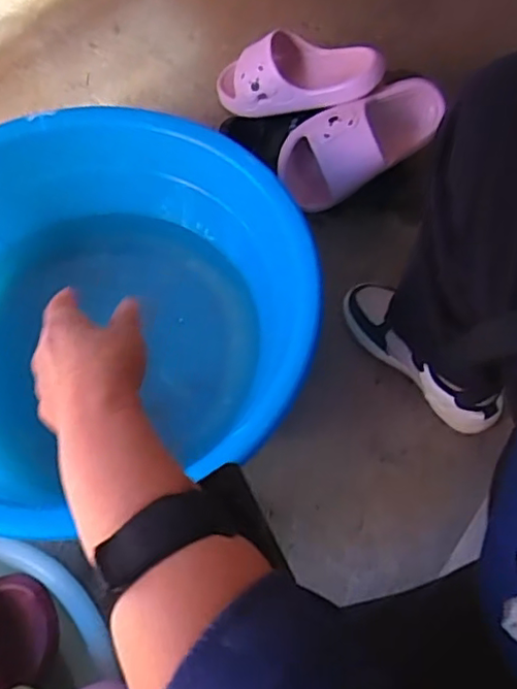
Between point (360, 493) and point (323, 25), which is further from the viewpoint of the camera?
point (323, 25)

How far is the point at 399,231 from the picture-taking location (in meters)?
0.861

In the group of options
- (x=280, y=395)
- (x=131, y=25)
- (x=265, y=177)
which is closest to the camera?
(x=280, y=395)

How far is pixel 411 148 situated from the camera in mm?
818

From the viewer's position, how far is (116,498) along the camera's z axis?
0.935 feet

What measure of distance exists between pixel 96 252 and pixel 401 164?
1.409 ft

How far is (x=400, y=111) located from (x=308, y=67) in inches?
6.03

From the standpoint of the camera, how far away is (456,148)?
475 mm

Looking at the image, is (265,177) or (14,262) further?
(14,262)

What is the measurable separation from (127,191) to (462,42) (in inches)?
32.88

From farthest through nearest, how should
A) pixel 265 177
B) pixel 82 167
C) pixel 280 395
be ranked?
pixel 82 167, pixel 265 177, pixel 280 395

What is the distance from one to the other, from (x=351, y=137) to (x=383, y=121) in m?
0.065

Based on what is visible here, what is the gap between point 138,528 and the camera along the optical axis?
0.915 feet

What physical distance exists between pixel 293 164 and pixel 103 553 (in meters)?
0.612

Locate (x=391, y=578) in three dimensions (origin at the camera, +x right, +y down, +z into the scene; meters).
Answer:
(0.137, 0.238, 0.676)

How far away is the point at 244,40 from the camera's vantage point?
1036mm

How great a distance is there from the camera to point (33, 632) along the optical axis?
0.573m

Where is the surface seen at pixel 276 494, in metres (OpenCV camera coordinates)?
(0.019, 0.162, 0.709)

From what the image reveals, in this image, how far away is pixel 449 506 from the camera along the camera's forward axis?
0.711 metres

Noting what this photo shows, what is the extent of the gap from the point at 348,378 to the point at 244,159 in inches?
11.24

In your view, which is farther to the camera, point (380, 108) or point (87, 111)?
point (380, 108)

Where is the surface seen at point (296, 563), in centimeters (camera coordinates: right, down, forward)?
(3.9, 22.4, 67.8)

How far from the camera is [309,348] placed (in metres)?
0.580
